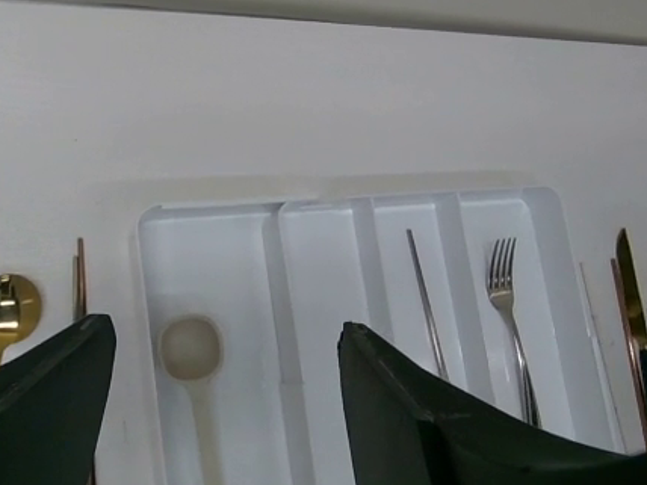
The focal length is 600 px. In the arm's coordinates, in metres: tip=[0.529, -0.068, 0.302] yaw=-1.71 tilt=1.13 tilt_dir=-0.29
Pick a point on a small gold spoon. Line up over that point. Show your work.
Small gold spoon: pixel (9, 305)
Spot straight below the gripper: (117, 373)
Error right in the image: about -0.072 m
Error up in the image: about 0.041 m
Image right, in the arm's axes = (cos(yaw), sin(yaw)) = (cos(-1.71), sin(-1.71)) = (-0.139, -0.990)
Image up, in the arm's axes = (-sin(yaw), cos(yaw)) = (0.990, -0.139)
Move = error right * image right + error up * image up = -0.072 * (-0.139, -0.990) + 0.041 * (0.990, -0.139) = (0.051, 0.066) m
Goal = tip + move = (0.529, -0.068) + (0.051, 0.066) = (0.580, -0.002) m
Length of the move = sqrt(0.051^2 + 0.066^2) = 0.083 m
Lined up before the move (within 0.02 m)? 0.083 >= 0.02, so no
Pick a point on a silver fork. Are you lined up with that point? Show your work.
Silver fork: pixel (504, 253)
Spot straight below the gripper: (117, 373)
Error right in the image: about 0.326 m
Error up in the image: about 0.109 m
Image right, in the arm's axes = (cos(yaw), sin(yaw)) = (cos(-1.71), sin(-1.71)) = (-0.139, -0.990)
Image up, in the arm's axes = (-sin(yaw), cos(yaw)) = (0.990, -0.139)
Move = error right * image right + error up * image up = 0.326 * (-0.139, -0.990) + 0.109 * (0.990, -0.139) = (0.063, -0.338) m
Goal = tip + move = (0.529, -0.068) + (0.063, -0.338) = (0.592, -0.406) m
Length of the move = sqrt(0.063^2 + (-0.338)^2) = 0.344 m
Lined up (within 0.02 m)? 0.344 >= 0.02, so no
